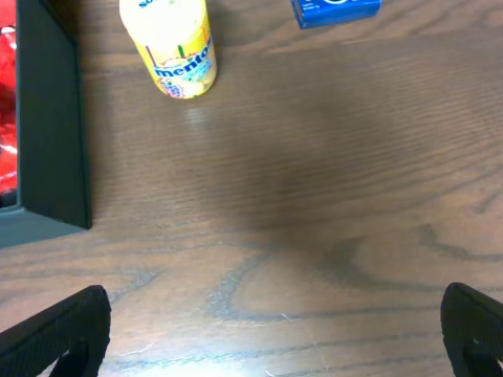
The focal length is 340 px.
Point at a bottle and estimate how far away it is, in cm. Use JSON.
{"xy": [167, 26], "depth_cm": 21.8}
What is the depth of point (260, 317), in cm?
25.0
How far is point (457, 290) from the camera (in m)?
0.088
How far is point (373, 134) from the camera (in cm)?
29.4
